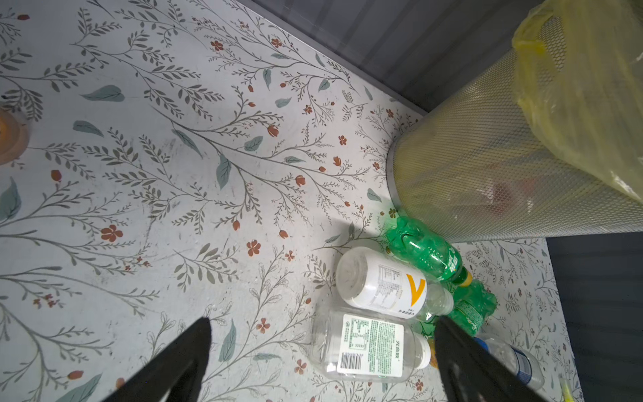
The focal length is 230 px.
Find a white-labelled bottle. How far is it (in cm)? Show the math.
Pixel: (380, 285)
Edge pixels: (384, 313), (404, 262)
Size in the image = √((404 - 384)² + (313 - 262)²) = 55 px
Actual size ≈ 6.3 cm
Depth = focal length × actual size / size in the image = 230 × 6.3 / 55 = 26.3 cm
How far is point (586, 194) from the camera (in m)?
0.214
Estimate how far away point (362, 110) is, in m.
0.412
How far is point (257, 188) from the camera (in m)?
0.281
